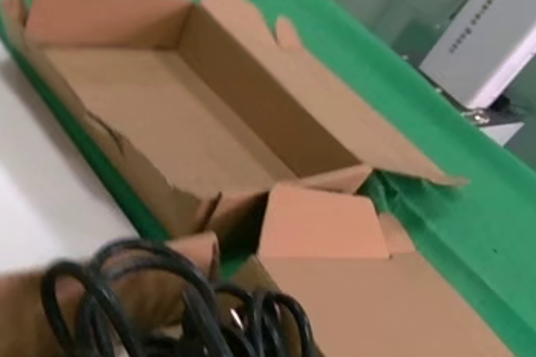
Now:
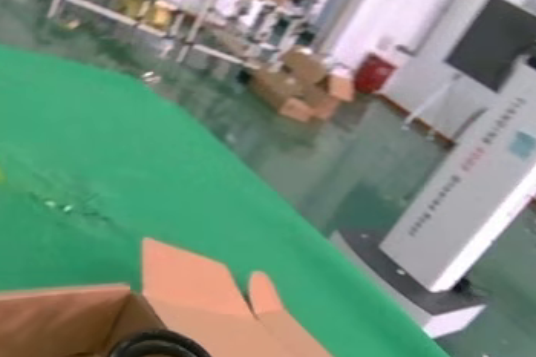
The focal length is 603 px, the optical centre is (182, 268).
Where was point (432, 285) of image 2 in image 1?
[469, 103]
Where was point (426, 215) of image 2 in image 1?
[467, 30]
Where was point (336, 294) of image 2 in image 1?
[347, 44]
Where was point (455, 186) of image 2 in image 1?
out of view
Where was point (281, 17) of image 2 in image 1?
out of view
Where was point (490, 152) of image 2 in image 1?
out of view
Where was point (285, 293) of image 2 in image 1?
[306, 39]
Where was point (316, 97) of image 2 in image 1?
out of view
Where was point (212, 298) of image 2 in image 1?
[248, 22]
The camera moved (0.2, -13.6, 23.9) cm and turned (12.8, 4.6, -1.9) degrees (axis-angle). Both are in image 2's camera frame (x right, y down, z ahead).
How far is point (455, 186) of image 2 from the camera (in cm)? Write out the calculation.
In image 1: out of view, so can't triangulate
Depth ≈ 218.3 cm
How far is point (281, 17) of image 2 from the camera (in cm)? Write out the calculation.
In image 1: out of view, so can't triangulate
Depth ≈ 503.6 cm
